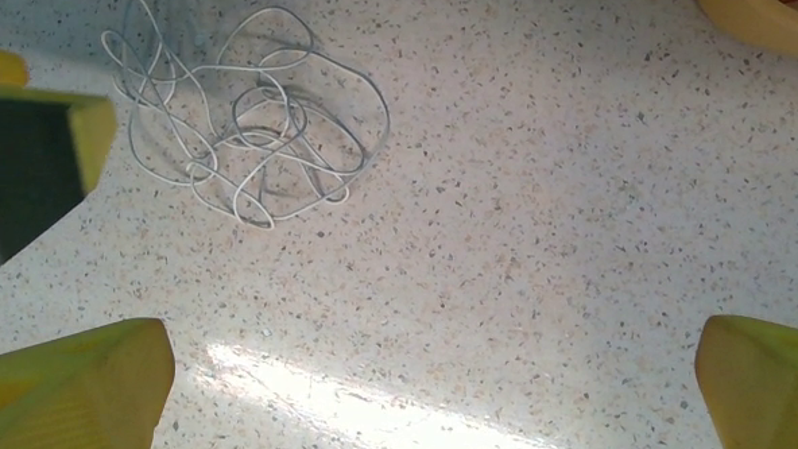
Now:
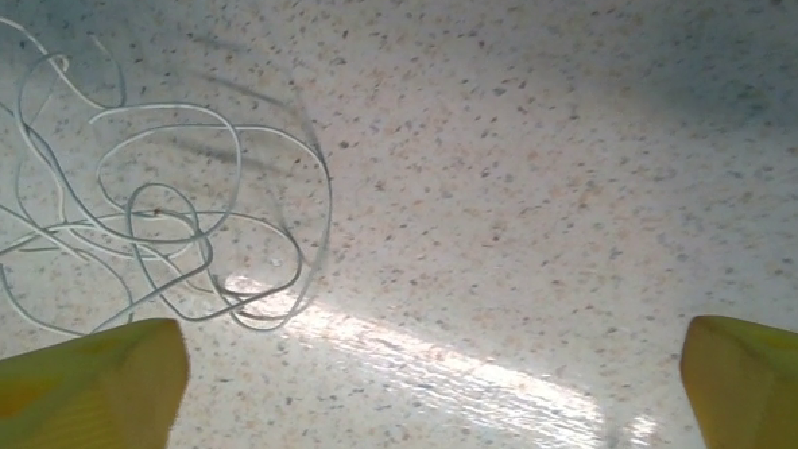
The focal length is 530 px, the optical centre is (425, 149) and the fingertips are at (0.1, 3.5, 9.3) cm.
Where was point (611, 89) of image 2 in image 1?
[525, 185]
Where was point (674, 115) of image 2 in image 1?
[573, 204]
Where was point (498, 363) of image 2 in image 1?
[448, 408]
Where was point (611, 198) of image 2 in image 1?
[529, 270]
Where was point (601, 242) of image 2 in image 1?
[524, 305]
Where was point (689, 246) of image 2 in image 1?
[590, 305]
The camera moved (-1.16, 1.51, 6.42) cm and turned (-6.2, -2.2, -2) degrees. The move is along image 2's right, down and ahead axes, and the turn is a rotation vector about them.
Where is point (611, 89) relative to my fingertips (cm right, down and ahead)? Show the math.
Match in image 1: (525, 185)
Lens distortion: small
With the camera's turn undone = (525, 185) rotated by (6.2, 2.2, 2) degrees = (546, 131)
Disparity in x = 546 - 611 = -65 px
Pixels from centre = 546 - 425 = 121 px
Depth = (focal length × move right - pixels from centre × move ahead) / disparity = (530 × (-1.16) - 121 × 6.42) / (-65) = (-614.8 - 776.82) / (-65) = -1391.62 / (-65) = 21.4 cm
Right of the camera = (x - centre x) × depth / focal length = (611 - 425) × 21.4 / 530 = 7.5 cm
Down from the camera = (y - centre y) × depth / focal length = (89 - 149) × 21.4 / 530 = -2.4 cm
Offset = (right, down, depth) - fingertips = (7.5, -2.4, 21.4) - (0.1, 3.5, 9.3) = (7.4, -5.9, 12.1) cm
Between the fingers? no
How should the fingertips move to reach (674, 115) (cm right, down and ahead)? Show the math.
Match in image 1: (573, 204)
Lens distortion: small
With the camera's turn undone = (573, 204) rotated by (6.2, 2.2, 2) degrees = (593, 152)
Disparity in x = 593 - 674 = -81 px
Pixels from centre = 593 - 425 = 168 px
Depth = (focal length × move right - pixels from centre × move ahead) / disparity = (530 × (-1.16) - 168 × 6.42) / (-81) = (-614.8 - 1078.56) / (-81) = -1693.36 / (-81) = 20.9 cm
Right of the camera = (x - centre x) × depth / focal length = (674 - 425) × 20.9 / 530 = 9.8 cm
Down from the camera = (y - centre y) × depth / focal length = (115 - 149) × 20.9 / 530 = -1.3 cm
Offset = (right, down, depth) - fingertips = (9.8, -1.3, 20.9) - (0.1, 3.5, 9.3) = (9.7, -4.8, 11.6) cm
Between the fingers? no
